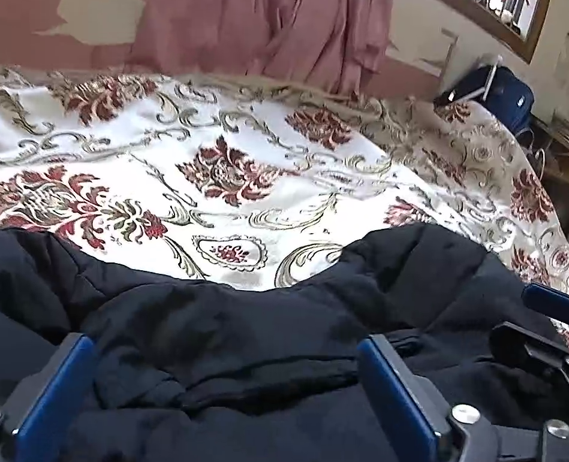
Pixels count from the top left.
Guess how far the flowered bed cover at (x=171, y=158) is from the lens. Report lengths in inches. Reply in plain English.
The estimated depth of the flowered bed cover at (x=171, y=158) from the camera is 20.8in.
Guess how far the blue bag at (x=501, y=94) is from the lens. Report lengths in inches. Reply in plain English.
The estimated depth of the blue bag at (x=501, y=94) from the camera is 42.1in.
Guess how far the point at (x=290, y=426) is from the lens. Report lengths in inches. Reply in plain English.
The estimated depth of the point at (x=290, y=426) from the camera is 6.4in.
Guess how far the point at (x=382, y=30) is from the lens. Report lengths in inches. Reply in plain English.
The estimated depth of the point at (x=382, y=30) from the camera is 36.6in.
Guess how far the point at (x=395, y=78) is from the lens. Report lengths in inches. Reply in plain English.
The estimated depth of the point at (x=395, y=78) from the camera is 44.5in.
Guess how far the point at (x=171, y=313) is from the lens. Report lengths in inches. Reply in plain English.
The estimated depth of the point at (x=171, y=313) from the camera is 8.5in.
